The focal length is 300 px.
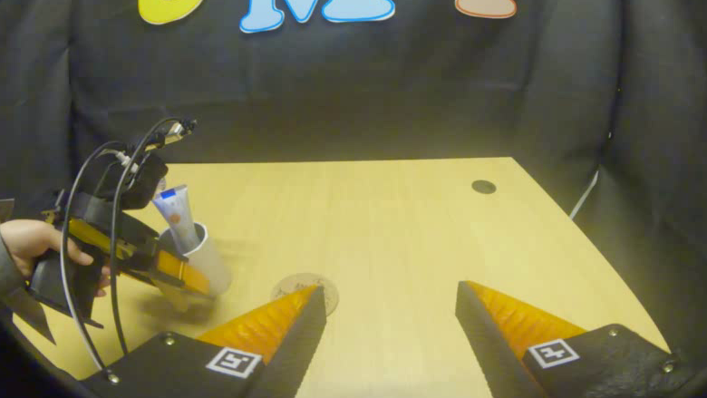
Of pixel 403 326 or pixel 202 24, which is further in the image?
pixel 202 24

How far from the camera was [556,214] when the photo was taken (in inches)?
17.05

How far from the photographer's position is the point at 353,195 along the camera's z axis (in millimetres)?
544

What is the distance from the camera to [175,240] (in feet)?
1.008

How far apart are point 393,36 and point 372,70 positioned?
91 mm

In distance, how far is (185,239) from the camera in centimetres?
30.5

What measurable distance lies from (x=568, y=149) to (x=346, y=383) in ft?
2.279

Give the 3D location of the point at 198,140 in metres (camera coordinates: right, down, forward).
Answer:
(-0.413, -0.161, 0.676)

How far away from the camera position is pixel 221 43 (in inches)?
20.54

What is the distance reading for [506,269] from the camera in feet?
1.136

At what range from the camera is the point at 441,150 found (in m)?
0.635

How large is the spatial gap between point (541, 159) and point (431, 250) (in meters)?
0.433

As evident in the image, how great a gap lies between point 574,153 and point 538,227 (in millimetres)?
312

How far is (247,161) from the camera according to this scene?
70.0 centimetres

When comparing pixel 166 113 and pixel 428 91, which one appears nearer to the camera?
pixel 428 91

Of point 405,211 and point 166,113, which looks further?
point 166,113

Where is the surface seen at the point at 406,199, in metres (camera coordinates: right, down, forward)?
(0.096, 0.003, 0.521)
